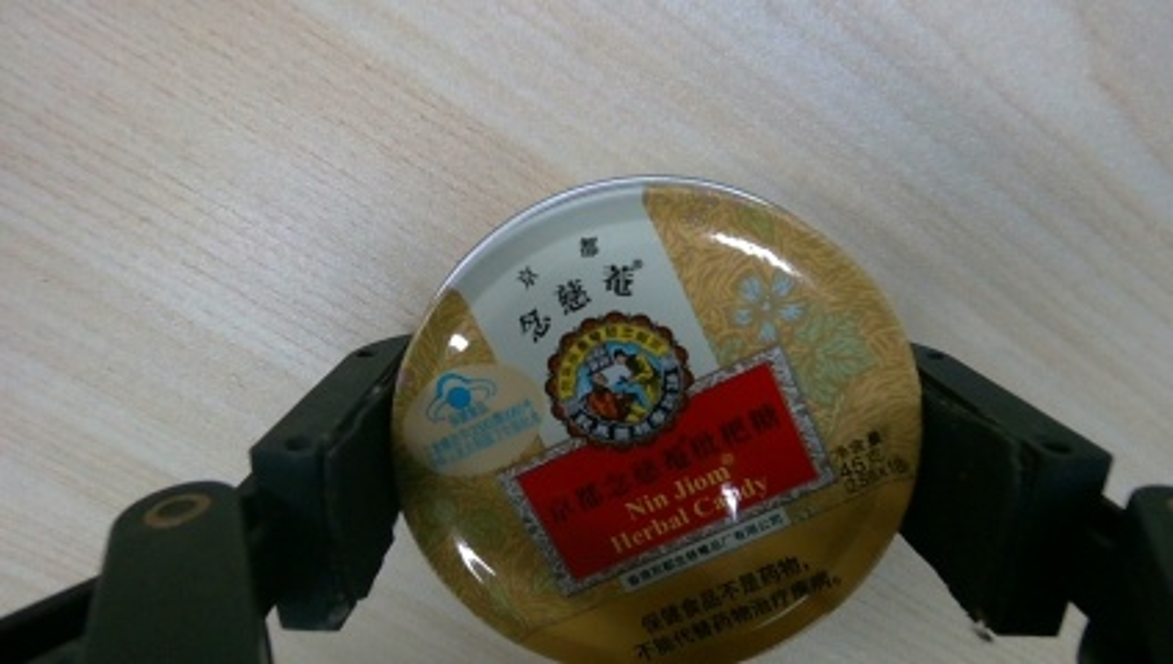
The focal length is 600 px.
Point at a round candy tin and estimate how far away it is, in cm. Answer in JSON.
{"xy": [659, 427], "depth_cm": 6.8}
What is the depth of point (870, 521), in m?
0.072
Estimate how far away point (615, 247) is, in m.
0.064
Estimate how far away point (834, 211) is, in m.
0.095
